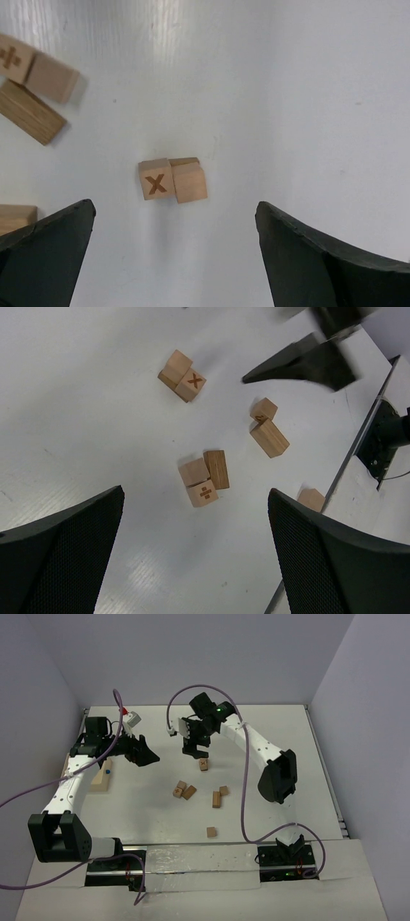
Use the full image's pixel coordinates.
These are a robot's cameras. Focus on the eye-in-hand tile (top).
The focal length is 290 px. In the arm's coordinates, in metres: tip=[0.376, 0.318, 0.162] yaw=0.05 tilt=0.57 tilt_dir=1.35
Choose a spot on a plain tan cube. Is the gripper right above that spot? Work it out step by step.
Plain tan cube: pixel (190, 183)
Spot straight below the gripper: (155, 141)
Gap right in the image ≈ 0.028 m
Gap up in the image ≈ -0.031 m
Image right, in the arm's axes = (cos(yaw), sin(yaw)) = (cos(0.05), sin(0.05)) = (0.999, 0.050)
Image up, in the arm's axes = (-sin(yaw), cos(yaw)) = (-0.050, 0.999)
Move = gap right · image right + gap up · image up = 0.028 · (0.999, 0.050) + (-0.031) · (-0.050, 0.999) = (0.030, -0.030) m
Target = tip + move = (0.376, 0.318) + (0.030, -0.030) = (0.406, 0.288) m
Length of the move = √(0.030² + (-0.030)²) = 0.042 m
Lined up (within 0.02 m)? 0.042 ≥ 0.02, so no
